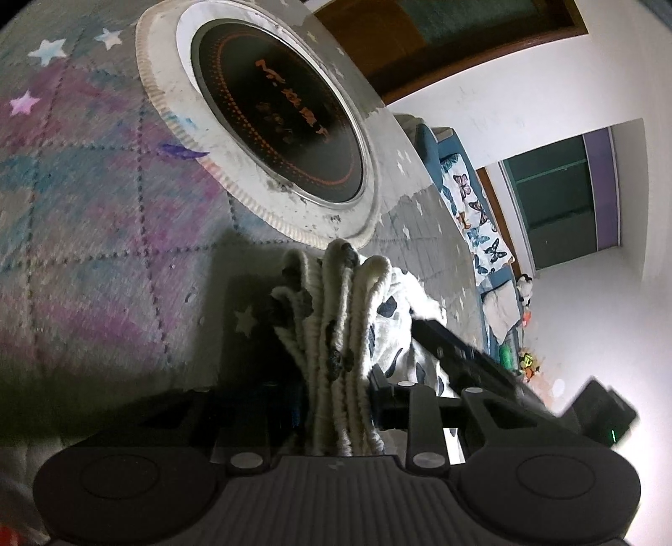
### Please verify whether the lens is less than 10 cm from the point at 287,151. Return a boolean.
False

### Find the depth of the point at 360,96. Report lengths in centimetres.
41.7 cm.

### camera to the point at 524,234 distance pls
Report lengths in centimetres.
289.4 cm.

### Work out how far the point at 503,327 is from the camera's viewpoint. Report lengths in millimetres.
2821 mm.

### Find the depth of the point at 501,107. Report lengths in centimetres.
168.9 cm.

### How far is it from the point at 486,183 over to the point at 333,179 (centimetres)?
275.8 cm.

